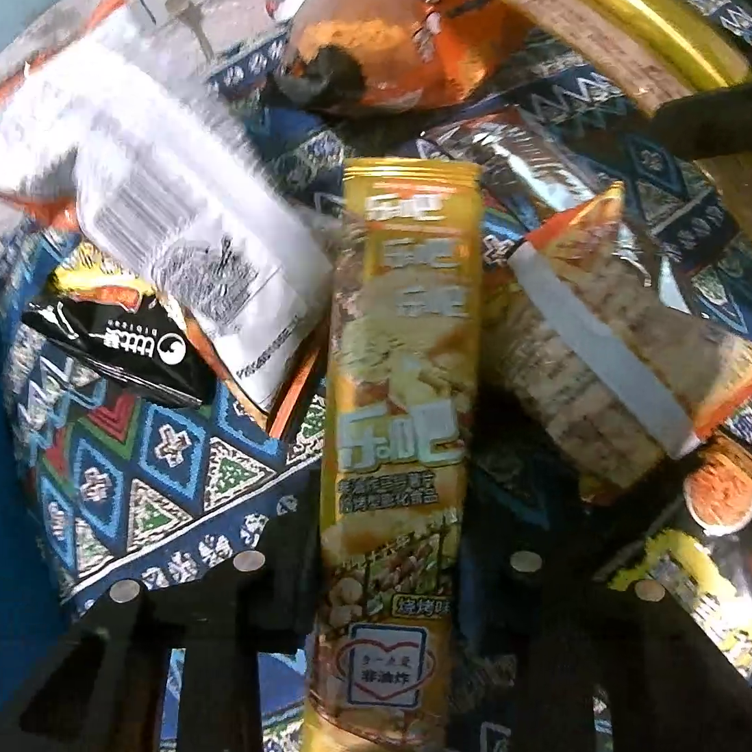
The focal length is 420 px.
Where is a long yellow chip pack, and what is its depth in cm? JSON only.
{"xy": [400, 391], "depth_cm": 9.1}
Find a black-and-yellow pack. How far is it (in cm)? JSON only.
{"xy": [126, 342], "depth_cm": 12.5}
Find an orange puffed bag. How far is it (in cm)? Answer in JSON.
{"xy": [400, 49], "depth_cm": 12.7}
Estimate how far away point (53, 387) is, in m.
0.138
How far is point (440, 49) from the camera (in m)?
0.133
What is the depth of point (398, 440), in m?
0.090
